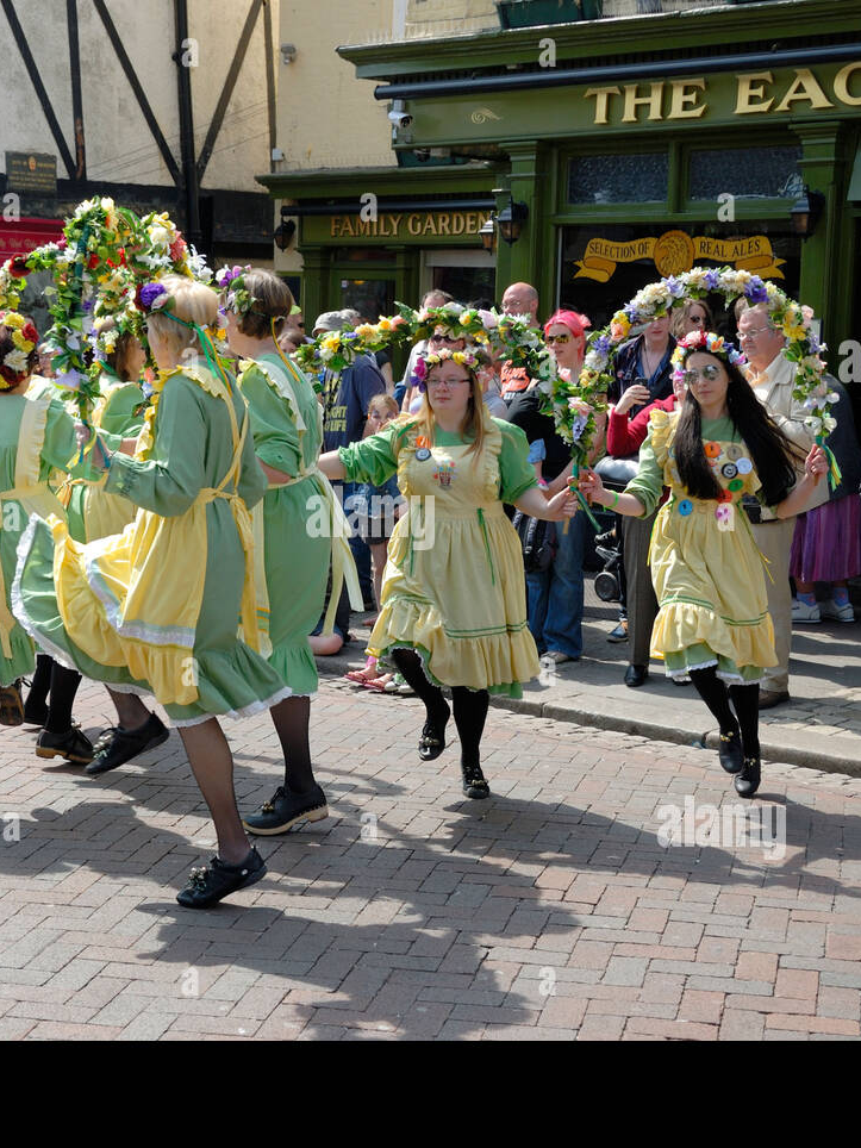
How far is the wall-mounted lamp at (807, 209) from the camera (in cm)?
1098.4
